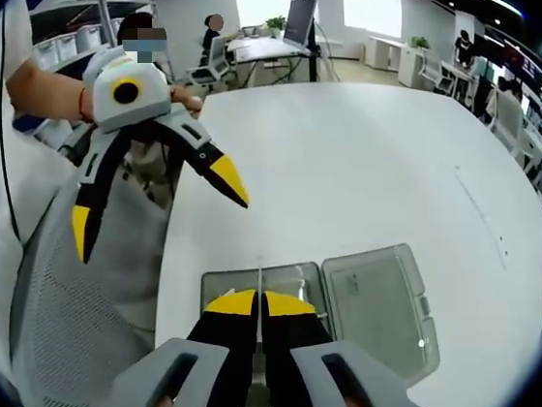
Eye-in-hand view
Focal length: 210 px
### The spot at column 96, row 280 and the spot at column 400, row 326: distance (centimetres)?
The segment joining the spot at column 96, row 280 and the spot at column 400, row 326 has a length of 34.7 cm.

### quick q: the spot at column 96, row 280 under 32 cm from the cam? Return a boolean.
True

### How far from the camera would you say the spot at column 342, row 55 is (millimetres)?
The spot at column 342, row 55 lies at roughly 3603 mm from the camera.

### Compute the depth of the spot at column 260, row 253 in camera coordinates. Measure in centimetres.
From where the picture was taken, the spot at column 260, row 253 is about 25.1 cm away.

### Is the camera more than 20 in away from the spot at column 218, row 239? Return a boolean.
False

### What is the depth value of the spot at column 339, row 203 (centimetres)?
The range from the camera to the spot at column 339, row 203 is 29.1 cm.

